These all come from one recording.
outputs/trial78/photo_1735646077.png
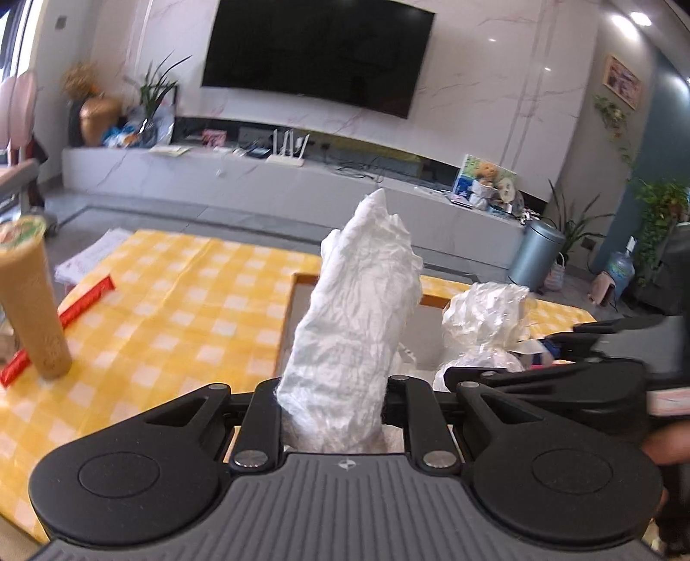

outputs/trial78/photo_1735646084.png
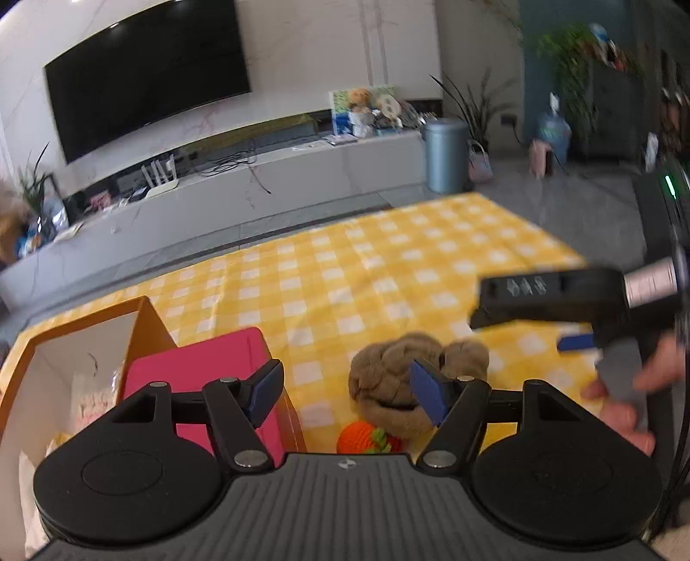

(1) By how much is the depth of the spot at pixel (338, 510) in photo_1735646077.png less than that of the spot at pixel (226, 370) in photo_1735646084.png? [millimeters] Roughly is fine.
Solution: 130
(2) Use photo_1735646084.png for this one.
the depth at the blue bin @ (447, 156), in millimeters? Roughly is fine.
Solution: 1493
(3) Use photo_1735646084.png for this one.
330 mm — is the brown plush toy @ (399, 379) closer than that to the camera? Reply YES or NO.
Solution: YES
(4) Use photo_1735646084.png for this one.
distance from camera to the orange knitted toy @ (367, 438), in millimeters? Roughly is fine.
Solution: 228
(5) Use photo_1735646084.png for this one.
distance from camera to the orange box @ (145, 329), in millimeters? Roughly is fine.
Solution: 248
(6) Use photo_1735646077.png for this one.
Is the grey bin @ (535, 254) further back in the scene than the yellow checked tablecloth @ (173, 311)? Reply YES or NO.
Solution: YES
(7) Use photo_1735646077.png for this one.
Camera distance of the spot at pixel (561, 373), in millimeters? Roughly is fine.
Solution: 124
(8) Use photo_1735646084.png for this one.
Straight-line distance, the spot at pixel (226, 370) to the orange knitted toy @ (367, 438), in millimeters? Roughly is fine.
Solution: 119
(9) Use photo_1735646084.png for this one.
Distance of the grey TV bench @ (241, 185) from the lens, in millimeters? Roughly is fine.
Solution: 1480
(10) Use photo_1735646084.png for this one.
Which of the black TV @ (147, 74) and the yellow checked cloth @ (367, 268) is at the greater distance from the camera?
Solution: black TV
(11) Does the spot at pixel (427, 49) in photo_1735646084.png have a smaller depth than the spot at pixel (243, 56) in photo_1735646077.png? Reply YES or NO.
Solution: NO
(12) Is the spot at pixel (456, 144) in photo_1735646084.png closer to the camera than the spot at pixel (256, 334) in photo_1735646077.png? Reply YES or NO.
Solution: NO
